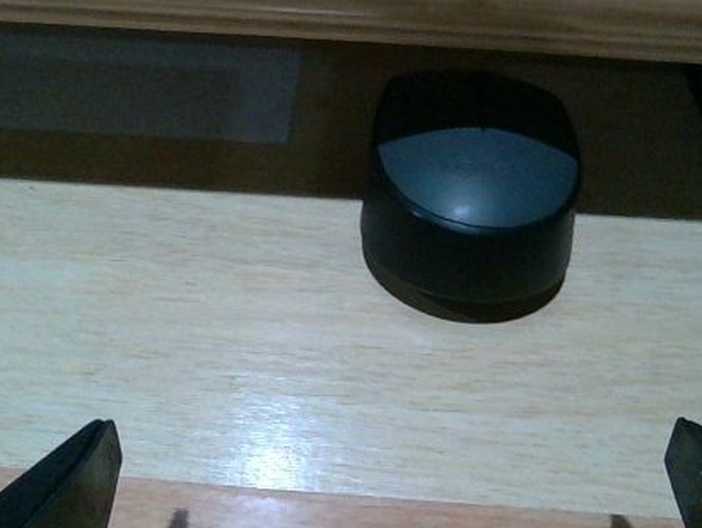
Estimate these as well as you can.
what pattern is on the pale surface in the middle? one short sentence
It has a fine wood grain running roughly left to right.
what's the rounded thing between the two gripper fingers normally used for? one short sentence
It looks like a computer mouse, used to move the pointer and click on things on a screen.
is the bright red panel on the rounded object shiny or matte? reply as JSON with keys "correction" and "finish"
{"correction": "the panel is grey, not bright red", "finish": "somewhat shiny, with a light reflection on it"}
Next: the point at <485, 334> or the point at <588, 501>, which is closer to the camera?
The point at <588, 501>.
